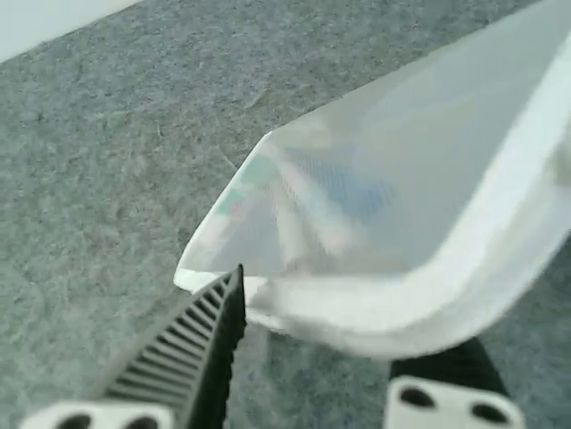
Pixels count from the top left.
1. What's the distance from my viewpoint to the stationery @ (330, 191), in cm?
I'd estimate 24.0 centimeters.
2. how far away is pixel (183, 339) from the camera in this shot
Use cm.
The camera is 9.4 centimeters from pixel (183, 339).
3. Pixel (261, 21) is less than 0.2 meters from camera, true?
no
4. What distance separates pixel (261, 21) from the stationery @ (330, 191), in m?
Somewhere around 0.178 meters.
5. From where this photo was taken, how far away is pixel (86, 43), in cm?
Roughly 34.2 centimeters.
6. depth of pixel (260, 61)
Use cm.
Depth: 31.2 centimeters.
